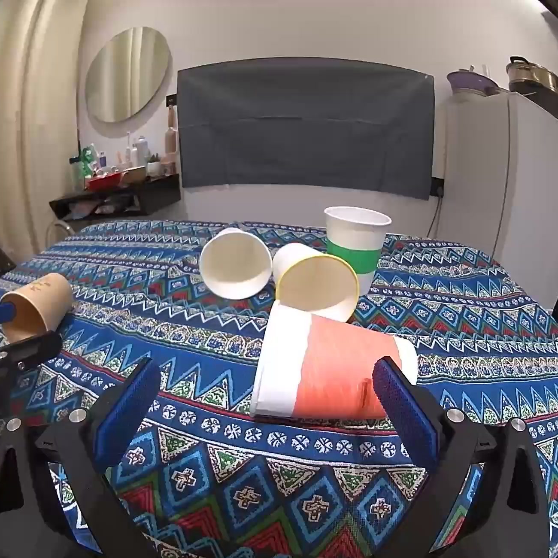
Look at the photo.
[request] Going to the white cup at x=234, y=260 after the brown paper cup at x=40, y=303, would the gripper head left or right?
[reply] right
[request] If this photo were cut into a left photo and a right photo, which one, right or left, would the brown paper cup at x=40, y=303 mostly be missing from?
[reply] right
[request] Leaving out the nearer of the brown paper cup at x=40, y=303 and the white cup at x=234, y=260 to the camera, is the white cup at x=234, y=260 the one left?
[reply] yes
